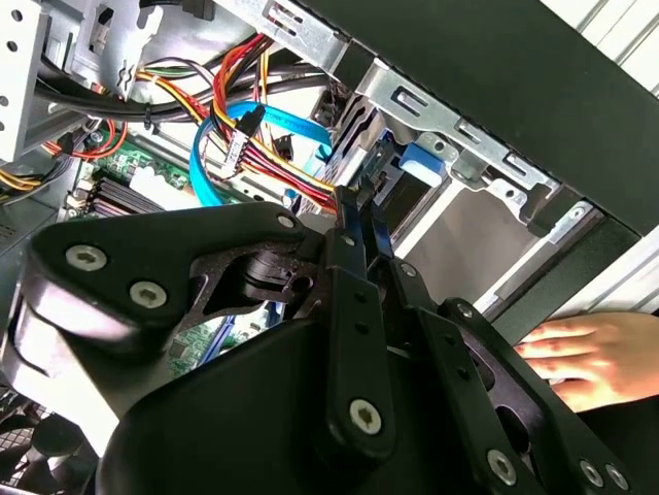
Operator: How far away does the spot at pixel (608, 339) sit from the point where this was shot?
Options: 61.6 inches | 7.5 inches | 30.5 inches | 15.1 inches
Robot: 15.1 inches
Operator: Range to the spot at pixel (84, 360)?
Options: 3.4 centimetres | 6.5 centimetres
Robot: 6.5 centimetres
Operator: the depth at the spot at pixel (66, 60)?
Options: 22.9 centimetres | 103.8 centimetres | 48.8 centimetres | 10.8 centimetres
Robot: 22.9 centimetres
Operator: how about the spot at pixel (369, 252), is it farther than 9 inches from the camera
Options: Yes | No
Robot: No
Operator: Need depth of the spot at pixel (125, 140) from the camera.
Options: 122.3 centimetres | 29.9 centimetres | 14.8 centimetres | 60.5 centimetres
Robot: 29.9 centimetres
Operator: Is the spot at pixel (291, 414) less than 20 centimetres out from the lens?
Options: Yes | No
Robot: Yes
